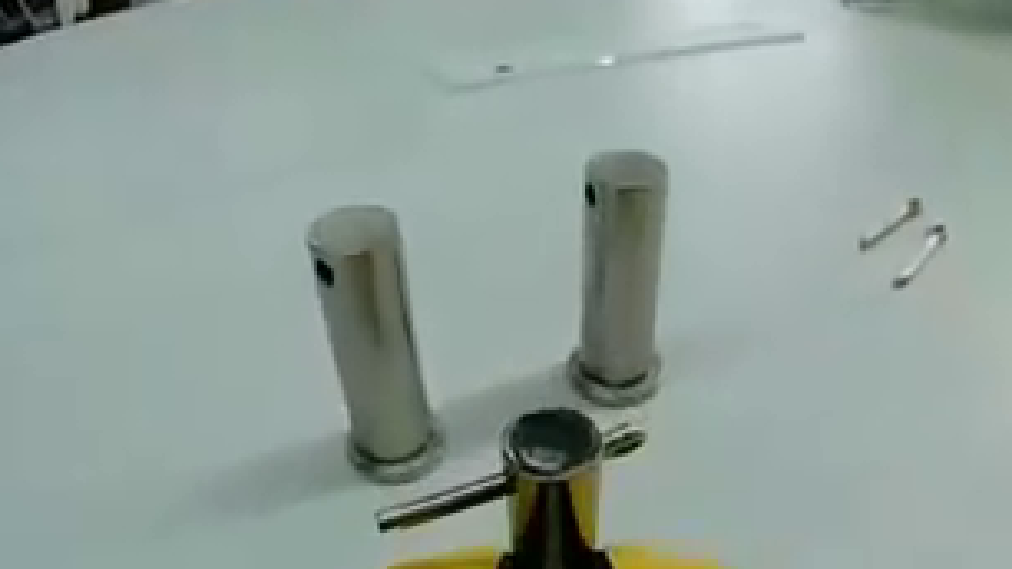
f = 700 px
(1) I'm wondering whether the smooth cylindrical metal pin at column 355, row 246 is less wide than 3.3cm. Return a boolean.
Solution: True
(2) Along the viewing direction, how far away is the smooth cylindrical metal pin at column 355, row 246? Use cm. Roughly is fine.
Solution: Depth: 13cm.
